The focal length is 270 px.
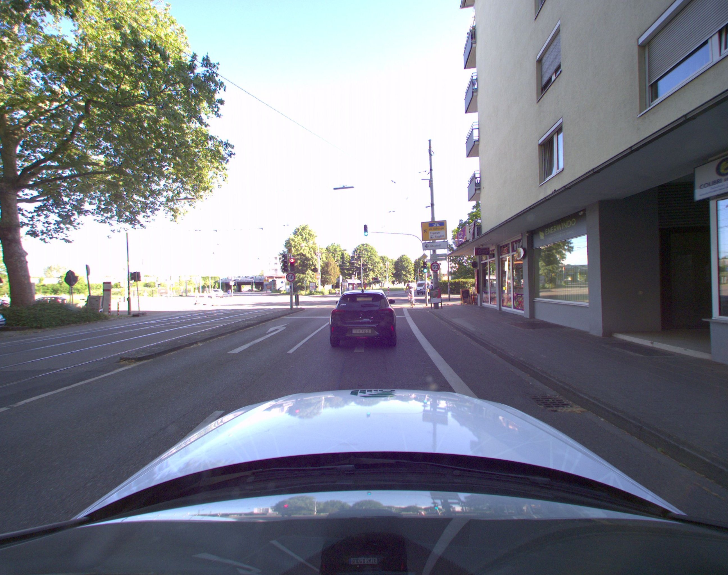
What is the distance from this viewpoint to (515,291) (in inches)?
459

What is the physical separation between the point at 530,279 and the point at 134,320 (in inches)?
772

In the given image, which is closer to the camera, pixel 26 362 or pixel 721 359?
pixel 721 359

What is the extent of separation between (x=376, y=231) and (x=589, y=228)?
14695 mm

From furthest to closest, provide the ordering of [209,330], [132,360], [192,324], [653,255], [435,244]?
[435,244]
[192,324]
[209,330]
[653,255]
[132,360]

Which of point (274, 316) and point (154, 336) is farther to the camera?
point (274, 316)

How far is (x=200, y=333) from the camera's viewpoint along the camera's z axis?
8456 millimetres

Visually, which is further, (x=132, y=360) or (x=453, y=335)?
(x=453, y=335)

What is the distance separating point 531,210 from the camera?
7.09 meters

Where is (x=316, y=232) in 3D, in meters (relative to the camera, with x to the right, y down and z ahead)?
(-11.69, -11.52, 60.08)

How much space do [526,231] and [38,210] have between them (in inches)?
1008

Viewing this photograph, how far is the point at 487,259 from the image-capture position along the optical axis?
14.9 m

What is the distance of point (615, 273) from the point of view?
6372 millimetres

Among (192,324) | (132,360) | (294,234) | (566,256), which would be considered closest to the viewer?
(132,360)

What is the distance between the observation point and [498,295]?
1303 cm

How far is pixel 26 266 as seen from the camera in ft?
45.5

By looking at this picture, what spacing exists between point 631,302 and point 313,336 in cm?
816

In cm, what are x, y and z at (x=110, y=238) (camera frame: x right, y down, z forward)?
(-1864, -336, 1963)

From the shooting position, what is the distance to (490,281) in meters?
14.5

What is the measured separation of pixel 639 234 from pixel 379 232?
15.3m

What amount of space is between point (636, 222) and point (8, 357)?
14978 millimetres

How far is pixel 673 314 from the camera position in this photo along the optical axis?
649 cm

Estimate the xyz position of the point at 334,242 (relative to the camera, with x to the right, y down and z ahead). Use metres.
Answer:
(-9.71, -12.15, 77.02)
